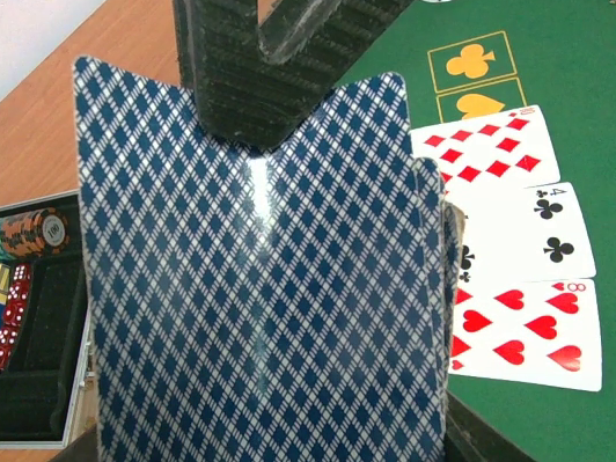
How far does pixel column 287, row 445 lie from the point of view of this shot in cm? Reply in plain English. The depth is 6.5cm.
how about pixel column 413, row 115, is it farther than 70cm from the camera No.
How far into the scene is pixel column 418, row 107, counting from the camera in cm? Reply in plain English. Roughly 34.1cm from the viewpoint.
